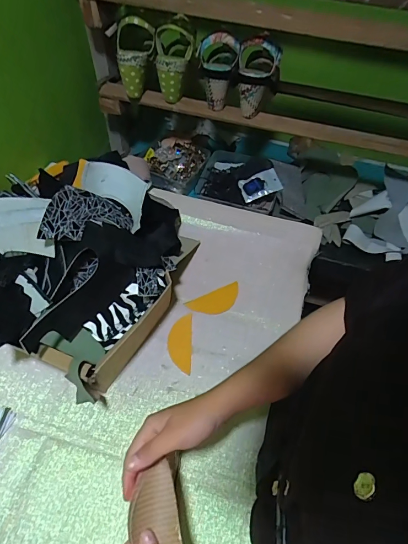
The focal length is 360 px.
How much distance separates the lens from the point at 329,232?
875mm

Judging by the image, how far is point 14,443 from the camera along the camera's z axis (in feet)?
1.626

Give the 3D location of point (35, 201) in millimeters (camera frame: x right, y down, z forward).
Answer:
(-255, -107, 539)

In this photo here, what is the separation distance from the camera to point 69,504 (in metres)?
0.462

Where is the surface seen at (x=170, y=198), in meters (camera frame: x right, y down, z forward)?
(-0.070, -0.152, 0.739)

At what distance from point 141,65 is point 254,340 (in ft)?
1.851

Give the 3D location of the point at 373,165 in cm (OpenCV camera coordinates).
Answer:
(48.2, -30.2, 101.1)

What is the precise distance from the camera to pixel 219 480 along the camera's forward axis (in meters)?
0.489

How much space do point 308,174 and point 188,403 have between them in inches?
29.01

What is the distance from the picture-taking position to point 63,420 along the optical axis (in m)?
0.517

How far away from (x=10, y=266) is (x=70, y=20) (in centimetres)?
52.3

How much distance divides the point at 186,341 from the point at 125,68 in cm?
53.3

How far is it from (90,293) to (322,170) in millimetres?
714

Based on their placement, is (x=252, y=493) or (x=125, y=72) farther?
(x=125, y=72)

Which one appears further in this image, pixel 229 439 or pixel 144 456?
pixel 229 439

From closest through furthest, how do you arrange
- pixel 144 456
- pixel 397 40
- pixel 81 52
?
pixel 144 456
pixel 397 40
pixel 81 52

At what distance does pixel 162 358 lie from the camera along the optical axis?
57.8 centimetres

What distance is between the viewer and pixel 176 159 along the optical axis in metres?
0.927

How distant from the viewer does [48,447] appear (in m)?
0.497

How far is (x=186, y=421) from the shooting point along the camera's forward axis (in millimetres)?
369

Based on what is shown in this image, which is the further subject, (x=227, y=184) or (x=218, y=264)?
(x=227, y=184)

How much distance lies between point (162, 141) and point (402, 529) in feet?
3.041

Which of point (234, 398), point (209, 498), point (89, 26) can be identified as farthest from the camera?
point (89, 26)
